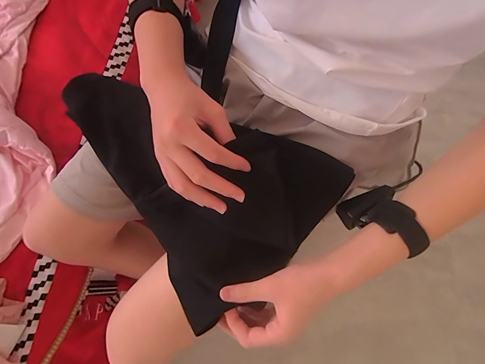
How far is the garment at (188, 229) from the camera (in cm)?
37.5
